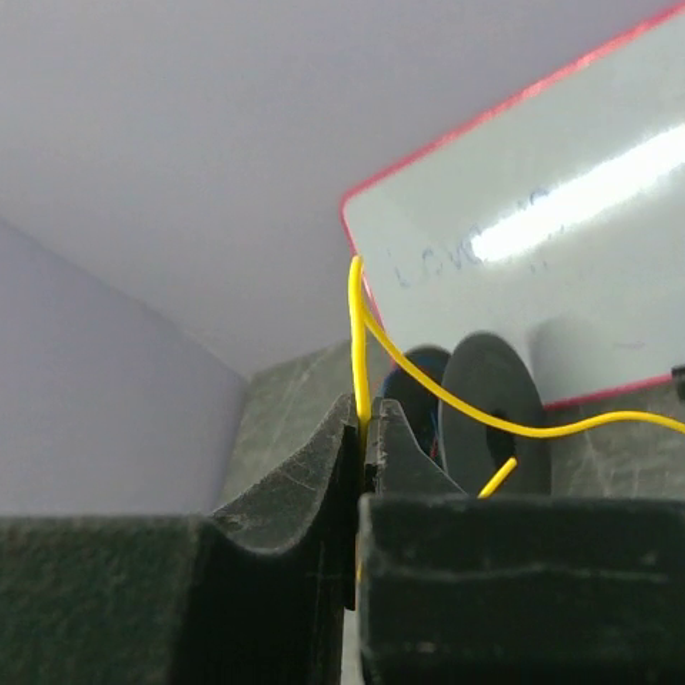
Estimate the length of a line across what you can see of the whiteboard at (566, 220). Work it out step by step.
Real span ≈ 29.7 cm
Edges: (520, 93), (628, 388)
Span in pixels = √((628 - 520)² + (388 - 93)²) = 314 px
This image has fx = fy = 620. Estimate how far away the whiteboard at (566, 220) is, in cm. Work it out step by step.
Depth = focal length × real span / span in pixels = 620 × 29.7 / 314 = 58.6 cm
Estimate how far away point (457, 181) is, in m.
0.64
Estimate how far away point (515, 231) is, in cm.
61.6
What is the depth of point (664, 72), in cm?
51.5
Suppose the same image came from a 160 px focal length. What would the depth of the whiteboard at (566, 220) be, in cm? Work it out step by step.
Depth = focal length × real span / span in pixels = 160 × 29.7 / 314 = 15.1 cm
